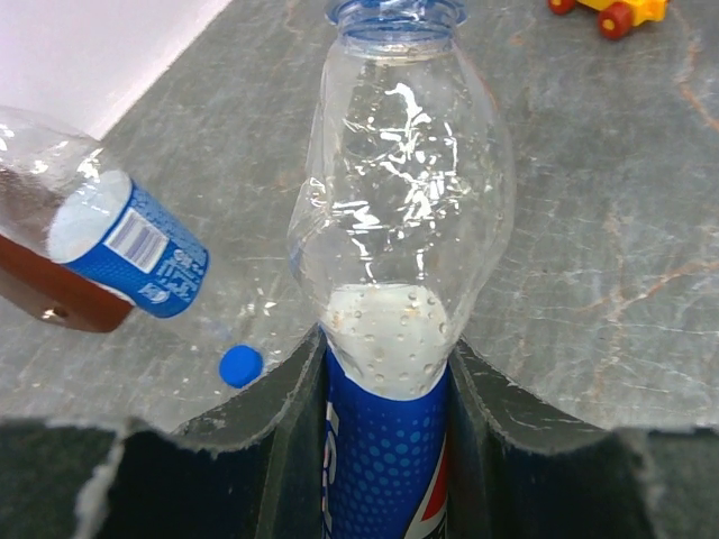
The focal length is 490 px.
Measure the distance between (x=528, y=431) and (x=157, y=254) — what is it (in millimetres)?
272

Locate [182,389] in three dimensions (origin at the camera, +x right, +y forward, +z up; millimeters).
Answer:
(-133, 376, -90)

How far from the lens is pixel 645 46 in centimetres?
38.9

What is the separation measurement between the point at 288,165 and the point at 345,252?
1.301ft

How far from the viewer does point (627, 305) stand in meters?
0.288

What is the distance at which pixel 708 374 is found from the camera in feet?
0.834

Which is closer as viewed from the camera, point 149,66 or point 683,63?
point 683,63

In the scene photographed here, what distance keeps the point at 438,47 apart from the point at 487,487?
81 mm

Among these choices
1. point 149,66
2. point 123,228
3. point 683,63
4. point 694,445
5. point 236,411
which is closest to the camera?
point 694,445

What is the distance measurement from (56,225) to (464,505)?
0.799ft

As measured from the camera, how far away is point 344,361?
9.3 cm

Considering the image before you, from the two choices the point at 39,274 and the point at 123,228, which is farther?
the point at 39,274

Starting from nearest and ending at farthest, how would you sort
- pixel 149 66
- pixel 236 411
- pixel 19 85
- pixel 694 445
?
pixel 694 445, pixel 236 411, pixel 19 85, pixel 149 66

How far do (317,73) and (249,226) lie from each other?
0.200 m

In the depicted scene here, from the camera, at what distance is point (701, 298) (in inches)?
10.83

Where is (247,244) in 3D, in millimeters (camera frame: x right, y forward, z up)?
(-96, 431, 22)

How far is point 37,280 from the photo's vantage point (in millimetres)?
382

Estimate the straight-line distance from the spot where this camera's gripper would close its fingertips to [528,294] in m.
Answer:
0.196

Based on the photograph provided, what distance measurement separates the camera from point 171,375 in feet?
1.268

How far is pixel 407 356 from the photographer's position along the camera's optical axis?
8.7 centimetres

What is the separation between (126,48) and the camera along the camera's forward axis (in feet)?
2.066

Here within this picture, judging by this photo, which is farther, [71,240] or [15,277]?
[15,277]

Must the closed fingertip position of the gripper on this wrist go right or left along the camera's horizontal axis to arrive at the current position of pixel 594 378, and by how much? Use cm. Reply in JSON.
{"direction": "right", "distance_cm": 12.9}

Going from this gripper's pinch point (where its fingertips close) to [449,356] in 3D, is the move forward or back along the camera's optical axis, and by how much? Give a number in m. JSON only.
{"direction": "back", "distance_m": 0.038}

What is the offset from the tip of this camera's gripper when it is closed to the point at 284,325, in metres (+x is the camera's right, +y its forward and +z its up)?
(-0.065, 0.223, -0.023)

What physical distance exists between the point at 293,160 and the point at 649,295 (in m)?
0.324

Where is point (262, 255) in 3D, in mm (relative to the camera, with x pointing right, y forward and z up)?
(-81, 417, 12)
